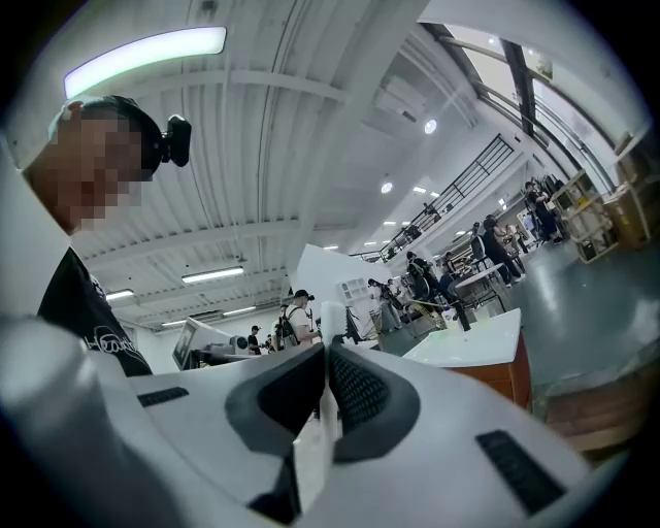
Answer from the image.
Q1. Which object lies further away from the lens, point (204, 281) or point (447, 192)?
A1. point (447, 192)

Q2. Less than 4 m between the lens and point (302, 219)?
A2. yes

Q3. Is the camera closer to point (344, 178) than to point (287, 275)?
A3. no

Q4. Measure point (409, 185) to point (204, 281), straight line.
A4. 8.78 m

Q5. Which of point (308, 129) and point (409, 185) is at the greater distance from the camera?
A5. point (409, 185)

